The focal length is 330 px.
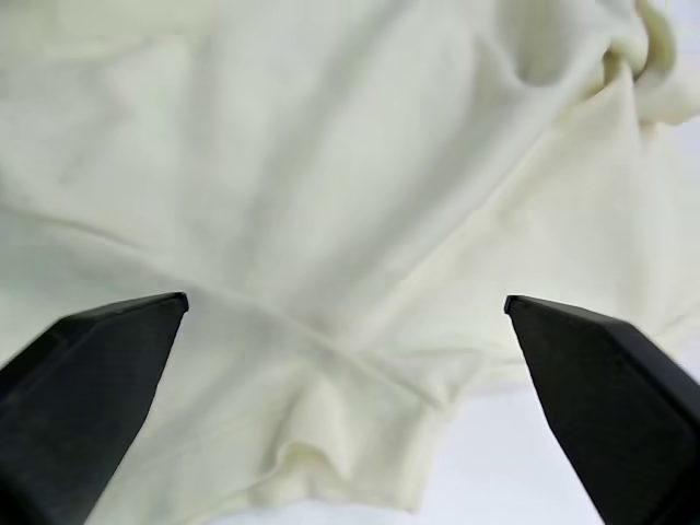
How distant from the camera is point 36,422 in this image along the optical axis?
2.06 inches

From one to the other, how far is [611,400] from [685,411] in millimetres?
13

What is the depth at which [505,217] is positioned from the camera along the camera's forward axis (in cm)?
18.2

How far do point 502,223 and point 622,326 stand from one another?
12.7 centimetres

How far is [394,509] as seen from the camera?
5.76 inches

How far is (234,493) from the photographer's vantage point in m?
0.131

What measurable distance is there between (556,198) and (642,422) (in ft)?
0.540

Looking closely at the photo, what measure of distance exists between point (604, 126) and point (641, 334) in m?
0.205

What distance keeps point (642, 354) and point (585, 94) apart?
0.227 meters

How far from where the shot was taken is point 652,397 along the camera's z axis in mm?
53

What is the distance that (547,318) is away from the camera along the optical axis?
0.082 m

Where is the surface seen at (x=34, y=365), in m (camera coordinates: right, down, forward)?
(-0.052, 0.014, 0.054)

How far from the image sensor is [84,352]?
0.202 feet

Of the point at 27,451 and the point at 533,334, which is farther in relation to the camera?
the point at 533,334

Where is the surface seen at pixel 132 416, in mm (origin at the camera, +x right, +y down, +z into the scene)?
(-50, 31, 77)

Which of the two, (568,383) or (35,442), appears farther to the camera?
(568,383)

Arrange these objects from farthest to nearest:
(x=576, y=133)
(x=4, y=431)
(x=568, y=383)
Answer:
(x=576, y=133) → (x=568, y=383) → (x=4, y=431)

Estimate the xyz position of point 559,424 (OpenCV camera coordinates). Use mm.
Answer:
(48, 33, 76)

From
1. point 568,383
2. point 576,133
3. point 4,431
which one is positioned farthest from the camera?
point 576,133

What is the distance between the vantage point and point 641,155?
21.5 centimetres

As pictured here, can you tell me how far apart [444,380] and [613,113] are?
203 millimetres

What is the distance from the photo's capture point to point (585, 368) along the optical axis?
0.068 metres

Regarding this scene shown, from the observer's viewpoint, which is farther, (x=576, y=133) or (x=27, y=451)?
(x=576, y=133)
